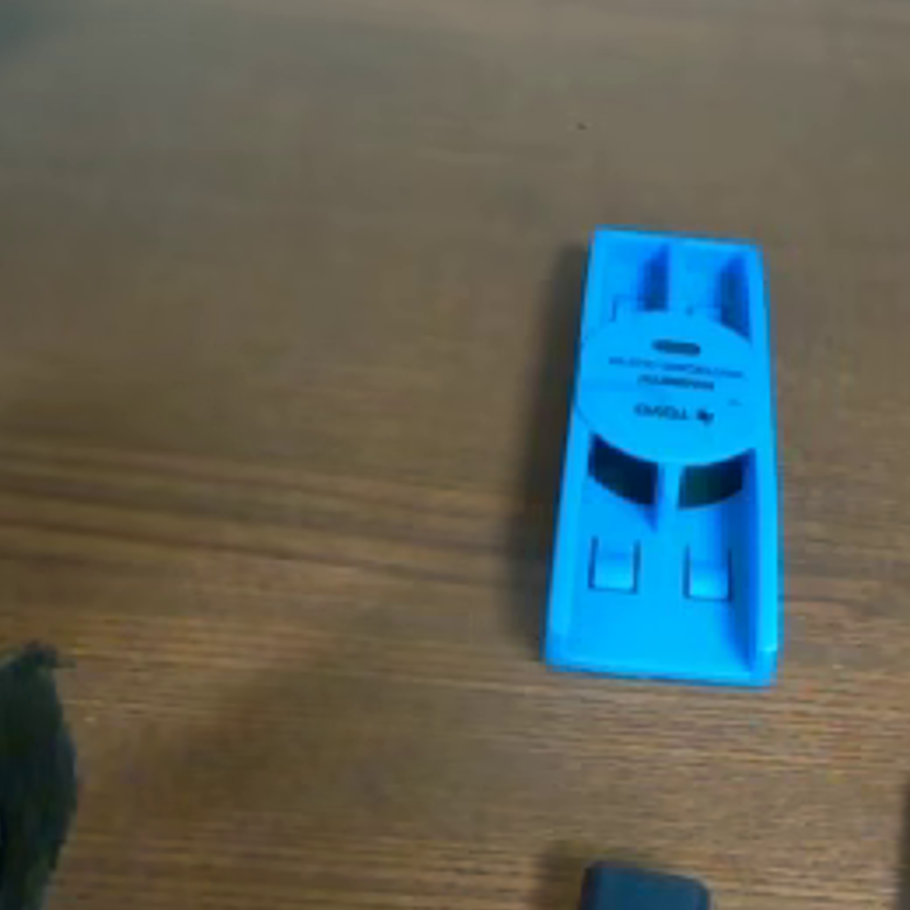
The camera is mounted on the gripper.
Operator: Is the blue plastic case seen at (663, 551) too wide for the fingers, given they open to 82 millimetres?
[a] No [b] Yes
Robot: a
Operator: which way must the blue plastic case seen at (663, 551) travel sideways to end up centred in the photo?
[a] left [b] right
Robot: a
